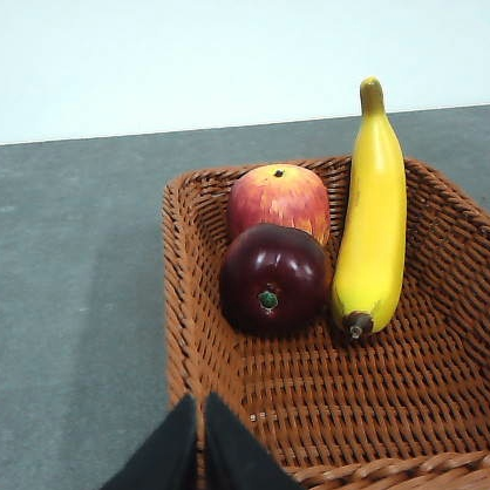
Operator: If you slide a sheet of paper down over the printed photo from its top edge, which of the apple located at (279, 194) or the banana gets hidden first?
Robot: the apple
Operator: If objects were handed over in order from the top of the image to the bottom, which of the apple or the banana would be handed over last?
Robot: the banana
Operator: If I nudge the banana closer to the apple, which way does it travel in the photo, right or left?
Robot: left
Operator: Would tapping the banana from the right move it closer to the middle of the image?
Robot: yes
